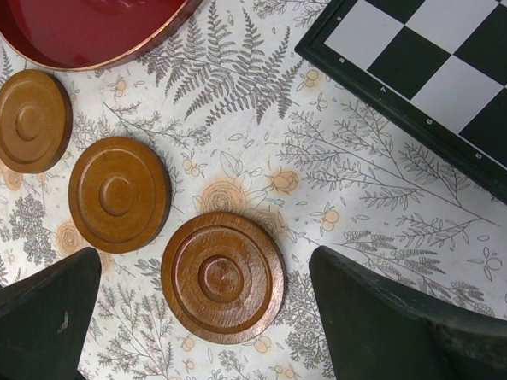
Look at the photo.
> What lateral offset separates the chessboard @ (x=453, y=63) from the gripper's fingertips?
0.155m to the right.
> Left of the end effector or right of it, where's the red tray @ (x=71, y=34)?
Left.
